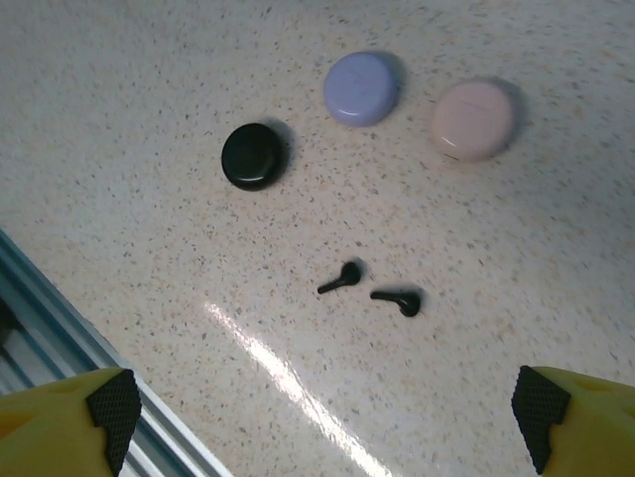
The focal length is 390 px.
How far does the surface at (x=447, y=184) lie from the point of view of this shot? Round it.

Approximately 25 centimeters.

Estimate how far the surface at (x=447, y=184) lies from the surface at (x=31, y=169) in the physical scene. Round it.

Approximately 38 centimeters.

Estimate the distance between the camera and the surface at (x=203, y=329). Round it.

Approximately 29 centimeters.

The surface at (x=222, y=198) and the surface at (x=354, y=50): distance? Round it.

Approximately 15 centimeters.

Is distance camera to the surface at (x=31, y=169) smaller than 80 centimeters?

Yes.

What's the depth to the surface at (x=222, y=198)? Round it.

Approximately 30 centimeters.

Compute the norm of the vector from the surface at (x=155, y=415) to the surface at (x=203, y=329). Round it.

Approximately 8 centimeters.

